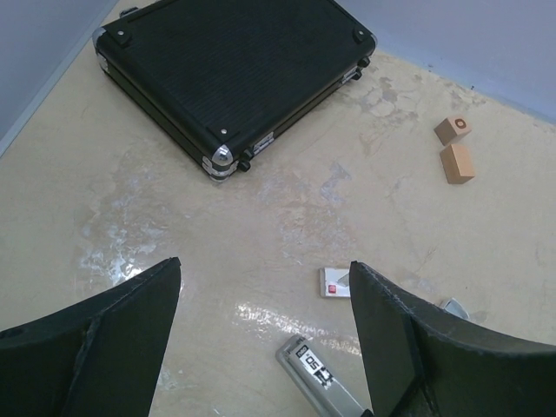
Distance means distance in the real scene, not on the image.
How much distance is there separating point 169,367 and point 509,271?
42.9 cm

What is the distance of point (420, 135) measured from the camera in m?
0.491

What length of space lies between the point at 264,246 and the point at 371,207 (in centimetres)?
14.8

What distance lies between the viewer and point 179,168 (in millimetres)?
385

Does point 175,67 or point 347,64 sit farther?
point 347,64

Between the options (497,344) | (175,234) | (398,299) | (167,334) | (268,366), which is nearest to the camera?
(497,344)

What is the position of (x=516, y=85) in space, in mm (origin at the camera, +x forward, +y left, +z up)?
(562, -391, 211)

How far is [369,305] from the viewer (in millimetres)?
116

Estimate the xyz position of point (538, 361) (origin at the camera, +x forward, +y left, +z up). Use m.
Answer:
(0.044, -0.033, -0.020)

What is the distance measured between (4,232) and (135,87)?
0.628 feet

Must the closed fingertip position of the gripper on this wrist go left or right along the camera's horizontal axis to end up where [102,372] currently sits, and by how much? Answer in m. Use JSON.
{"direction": "left", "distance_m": 0.036}

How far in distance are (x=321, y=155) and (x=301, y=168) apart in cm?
3.5

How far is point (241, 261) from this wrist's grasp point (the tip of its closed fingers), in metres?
0.220

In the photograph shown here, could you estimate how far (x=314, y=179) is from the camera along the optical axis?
1.383 ft

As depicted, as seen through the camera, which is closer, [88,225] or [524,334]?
[88,225]

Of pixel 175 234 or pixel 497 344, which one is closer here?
pixel 497 344

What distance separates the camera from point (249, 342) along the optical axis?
1.101 ft

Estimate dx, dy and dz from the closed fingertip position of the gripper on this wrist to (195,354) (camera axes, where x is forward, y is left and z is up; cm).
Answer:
(17.2, 7.5, -11.1)

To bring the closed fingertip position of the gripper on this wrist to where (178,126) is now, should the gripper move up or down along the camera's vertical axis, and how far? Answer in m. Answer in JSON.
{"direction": "up", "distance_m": 0.112}

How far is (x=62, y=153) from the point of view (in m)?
0.359

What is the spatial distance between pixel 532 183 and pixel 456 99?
17.3cm

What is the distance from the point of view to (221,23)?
397 millimetres

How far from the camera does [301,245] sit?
386mm

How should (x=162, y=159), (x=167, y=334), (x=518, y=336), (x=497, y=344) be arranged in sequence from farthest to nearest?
(x=518, y=336), (x=162, y=159), (x=167, y=334), (x=497, y=344)

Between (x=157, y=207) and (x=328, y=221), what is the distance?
0.194 metres

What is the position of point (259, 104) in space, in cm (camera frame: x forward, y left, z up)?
(36.6, 2.6, 11.5)

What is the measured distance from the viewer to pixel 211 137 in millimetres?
336
